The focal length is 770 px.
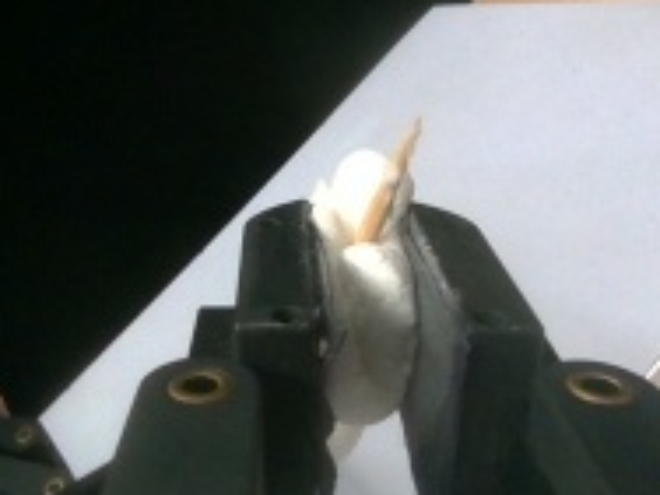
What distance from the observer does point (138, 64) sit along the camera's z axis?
1013mm

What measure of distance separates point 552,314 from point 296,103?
0.888 metres

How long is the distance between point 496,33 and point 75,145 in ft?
2.236

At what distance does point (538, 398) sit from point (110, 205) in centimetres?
102.5

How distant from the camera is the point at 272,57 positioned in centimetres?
110.9

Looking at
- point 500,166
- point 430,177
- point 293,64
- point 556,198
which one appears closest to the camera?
point 556,198

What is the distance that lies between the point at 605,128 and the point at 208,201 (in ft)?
2.667

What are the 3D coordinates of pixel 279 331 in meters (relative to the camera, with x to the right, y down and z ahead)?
(-0.005, 0.008, 0.077)

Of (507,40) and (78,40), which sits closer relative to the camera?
(507,40)

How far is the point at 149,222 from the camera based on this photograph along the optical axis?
1.078 m

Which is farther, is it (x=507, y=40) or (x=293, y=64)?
(x=293, y=64)

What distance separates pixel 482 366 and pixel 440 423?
1.0 cm

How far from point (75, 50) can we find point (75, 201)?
201mm

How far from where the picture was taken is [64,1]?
0.949 m

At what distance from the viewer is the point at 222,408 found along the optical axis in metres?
0.067

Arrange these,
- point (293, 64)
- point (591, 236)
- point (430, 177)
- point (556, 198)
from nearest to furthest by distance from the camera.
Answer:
point (591, 236) → point (556, 198) → point (430, 177) → point (293, 64)

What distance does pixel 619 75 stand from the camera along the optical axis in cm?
38.4

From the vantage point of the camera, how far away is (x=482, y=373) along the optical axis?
0.078m

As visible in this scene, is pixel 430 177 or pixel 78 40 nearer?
pixel 430 177

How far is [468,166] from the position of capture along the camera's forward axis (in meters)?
0.405

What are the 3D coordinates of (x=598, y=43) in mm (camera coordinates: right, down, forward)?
(142, -108, 411)

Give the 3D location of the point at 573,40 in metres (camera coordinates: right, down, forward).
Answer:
(0.134, -0.115, 0.428)

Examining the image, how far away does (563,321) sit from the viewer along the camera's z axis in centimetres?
30.0
